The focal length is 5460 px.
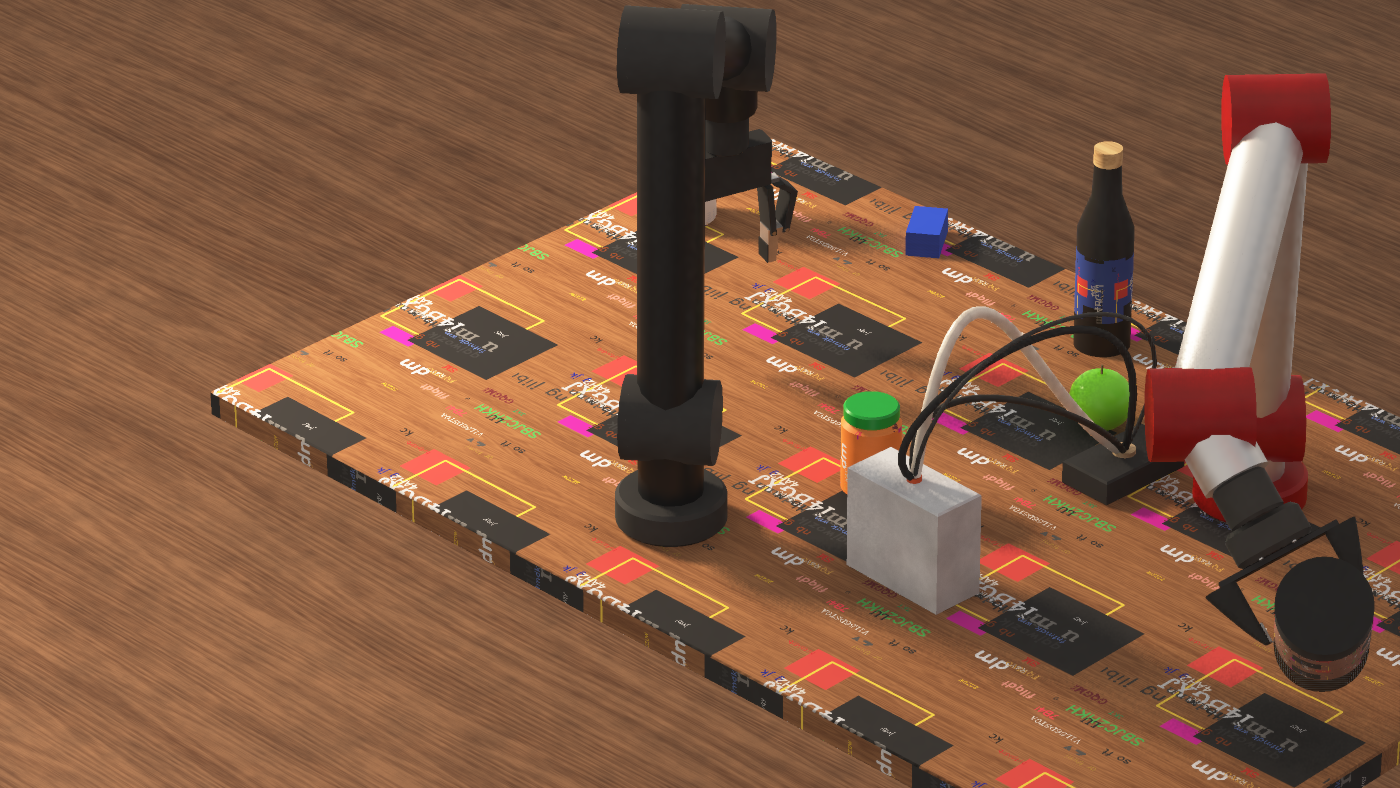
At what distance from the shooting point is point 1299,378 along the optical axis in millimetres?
5406

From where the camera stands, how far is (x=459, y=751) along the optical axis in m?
6.547

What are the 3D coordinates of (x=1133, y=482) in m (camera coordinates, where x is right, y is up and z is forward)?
(0.434, -0.089, 5.472)

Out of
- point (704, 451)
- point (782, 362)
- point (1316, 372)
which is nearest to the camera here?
point (704, 451)

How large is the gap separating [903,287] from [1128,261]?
0.953ft

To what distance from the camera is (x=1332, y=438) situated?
219.35 inches

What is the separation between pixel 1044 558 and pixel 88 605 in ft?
6.033

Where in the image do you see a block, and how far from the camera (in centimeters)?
(926, 232), 590.3 centimeters

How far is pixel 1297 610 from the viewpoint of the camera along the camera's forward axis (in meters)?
4.825

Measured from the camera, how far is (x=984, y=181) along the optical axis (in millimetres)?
7816

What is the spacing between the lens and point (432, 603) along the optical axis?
6.837 m

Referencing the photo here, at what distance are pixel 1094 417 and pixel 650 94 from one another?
647 millimetres

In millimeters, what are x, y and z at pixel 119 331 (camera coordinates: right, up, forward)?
(-792, 85, 7450)

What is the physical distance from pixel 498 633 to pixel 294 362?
1.118 metres

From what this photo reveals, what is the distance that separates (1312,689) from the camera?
5033 millimetres

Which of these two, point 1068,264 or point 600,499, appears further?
point 1068,264

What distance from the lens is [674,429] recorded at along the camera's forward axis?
210.28 inches

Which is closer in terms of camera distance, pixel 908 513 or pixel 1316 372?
pixel 908 513
